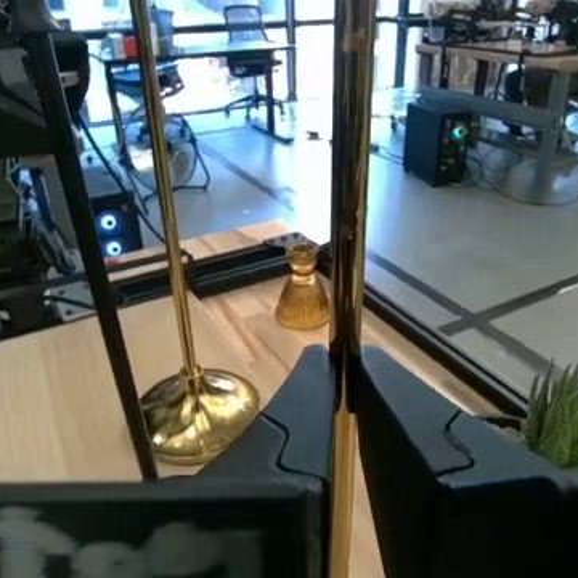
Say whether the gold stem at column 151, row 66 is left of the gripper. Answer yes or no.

yes

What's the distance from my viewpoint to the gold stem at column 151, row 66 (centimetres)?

19.4

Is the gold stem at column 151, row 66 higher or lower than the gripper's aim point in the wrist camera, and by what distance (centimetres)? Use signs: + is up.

6.4

